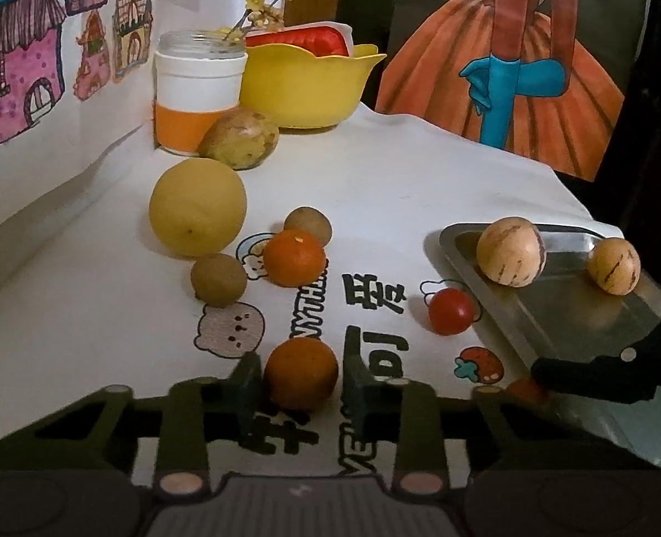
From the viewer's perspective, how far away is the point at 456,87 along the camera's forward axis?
763 mm

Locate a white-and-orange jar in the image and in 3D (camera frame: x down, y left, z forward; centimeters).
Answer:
(198,100), at (-14.3, 11.0, 31.6)

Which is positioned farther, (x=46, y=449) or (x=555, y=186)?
(x=555, y=186)

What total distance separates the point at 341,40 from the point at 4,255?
0.368 metres

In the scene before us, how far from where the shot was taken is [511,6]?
64.9cm

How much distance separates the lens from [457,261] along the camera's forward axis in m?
0.256

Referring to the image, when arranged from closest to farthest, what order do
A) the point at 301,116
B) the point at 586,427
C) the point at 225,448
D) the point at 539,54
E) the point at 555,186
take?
the point at 225,448 < the point at 586,427 < the point at 301,116 < the point at 555,186 < the point at 539,54

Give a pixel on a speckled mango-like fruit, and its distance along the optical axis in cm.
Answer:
(238, 137), 31.2 cm

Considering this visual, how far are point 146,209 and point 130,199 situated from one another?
0.020 m

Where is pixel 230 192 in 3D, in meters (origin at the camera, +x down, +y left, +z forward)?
(-0.041, 0.054, 0.215)

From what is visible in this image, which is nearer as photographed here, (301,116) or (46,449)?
(46,449)

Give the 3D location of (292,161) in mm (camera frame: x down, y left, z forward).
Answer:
(-99, 35, 372)

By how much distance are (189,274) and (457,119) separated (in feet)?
2.481

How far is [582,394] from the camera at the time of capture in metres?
0.150

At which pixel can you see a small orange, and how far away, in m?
(301, 373), 0.148 m

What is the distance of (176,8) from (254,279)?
11.56 inches

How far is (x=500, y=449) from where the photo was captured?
67 millimetres

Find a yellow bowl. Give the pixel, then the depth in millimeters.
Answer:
(306, 87), 382 millimeters

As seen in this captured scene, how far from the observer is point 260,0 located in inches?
12.47

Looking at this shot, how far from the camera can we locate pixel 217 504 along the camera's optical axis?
0.053m

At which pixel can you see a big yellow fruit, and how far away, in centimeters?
(197, 207), 20.2 centimeters

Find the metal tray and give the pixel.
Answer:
(569, 319)

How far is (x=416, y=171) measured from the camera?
0.411m
